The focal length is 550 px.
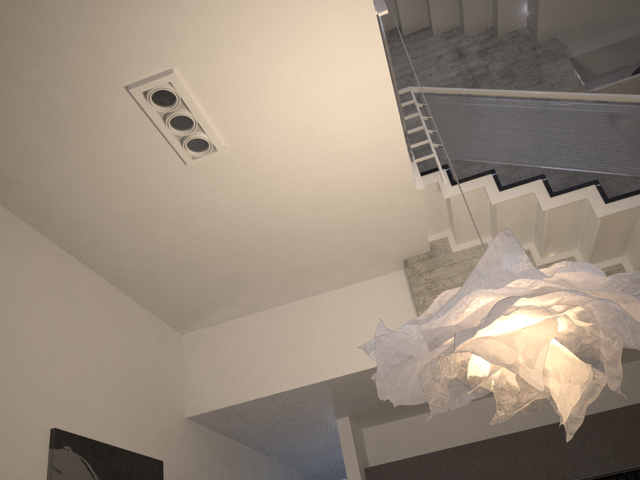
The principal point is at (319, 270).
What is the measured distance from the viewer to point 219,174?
3.53 metres

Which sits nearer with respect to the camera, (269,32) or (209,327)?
(269,32)

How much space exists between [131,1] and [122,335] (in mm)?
2622

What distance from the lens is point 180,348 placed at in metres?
5.26

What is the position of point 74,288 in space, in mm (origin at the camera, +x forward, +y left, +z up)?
(3910, 1738, -127)

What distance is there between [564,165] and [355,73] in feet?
5.63

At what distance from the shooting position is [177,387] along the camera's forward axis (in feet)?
16.3

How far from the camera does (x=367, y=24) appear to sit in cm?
279

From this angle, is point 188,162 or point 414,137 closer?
point 188,162

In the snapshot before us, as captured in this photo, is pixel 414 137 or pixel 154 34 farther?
pixel 414 137

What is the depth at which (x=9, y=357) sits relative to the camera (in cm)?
314

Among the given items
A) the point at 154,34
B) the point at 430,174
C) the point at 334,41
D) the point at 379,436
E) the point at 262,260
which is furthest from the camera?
the point at 379,436

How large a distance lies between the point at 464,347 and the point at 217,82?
77.9 inches

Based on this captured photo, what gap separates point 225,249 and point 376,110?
164cm

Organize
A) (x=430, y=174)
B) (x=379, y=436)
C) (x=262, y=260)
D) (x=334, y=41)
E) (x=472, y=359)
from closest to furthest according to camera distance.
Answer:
(x=472, y=359) < (x=334, y=41) < (x=430, y=174) < (x=262, y=260) < (x=379, y=436)

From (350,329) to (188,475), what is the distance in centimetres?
186

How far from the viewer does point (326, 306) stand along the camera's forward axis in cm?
505

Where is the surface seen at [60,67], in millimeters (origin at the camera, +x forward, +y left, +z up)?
(2701, 1267, 989)

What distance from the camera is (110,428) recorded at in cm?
385

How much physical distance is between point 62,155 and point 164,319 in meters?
2.16

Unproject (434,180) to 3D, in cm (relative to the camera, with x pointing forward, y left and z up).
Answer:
(412, -85, 67)

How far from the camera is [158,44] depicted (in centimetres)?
268

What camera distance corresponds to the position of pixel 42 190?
3.39 meters
